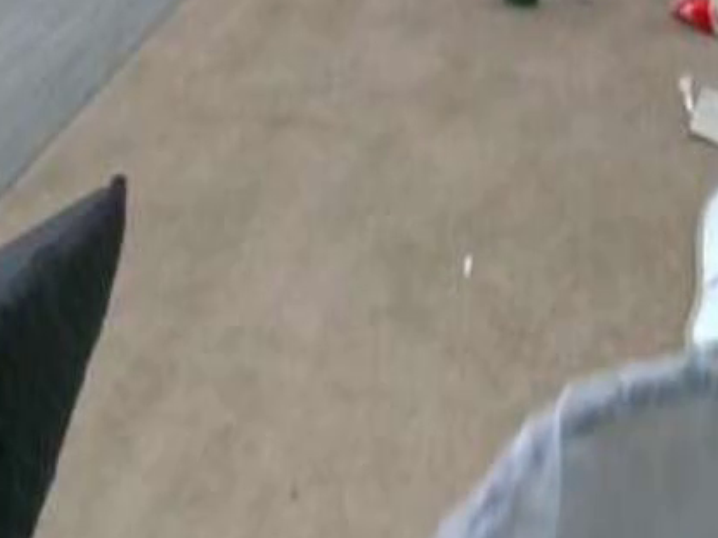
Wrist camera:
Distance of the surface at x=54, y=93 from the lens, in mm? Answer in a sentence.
The distance between the lens and the surface at x=54, y=93 is 1236 mm.
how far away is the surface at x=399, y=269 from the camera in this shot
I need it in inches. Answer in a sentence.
Looking through the camera, the surface at x=399, y=269 is about 33.8 in away.
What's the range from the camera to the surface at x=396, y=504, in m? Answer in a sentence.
The surface at x=396, y=504 appears at a camera distance of 0.654 m.
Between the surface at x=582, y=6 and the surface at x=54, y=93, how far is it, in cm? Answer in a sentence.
distance from the surface at x=54, y=93 to the surface at x=582, y=6 is roughly 79.8 cm
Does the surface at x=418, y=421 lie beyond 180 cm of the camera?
No
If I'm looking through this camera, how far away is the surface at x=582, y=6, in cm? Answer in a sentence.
From the viewpoint of this photo, the surface at x=582, y=6 is 129.1 cm away.
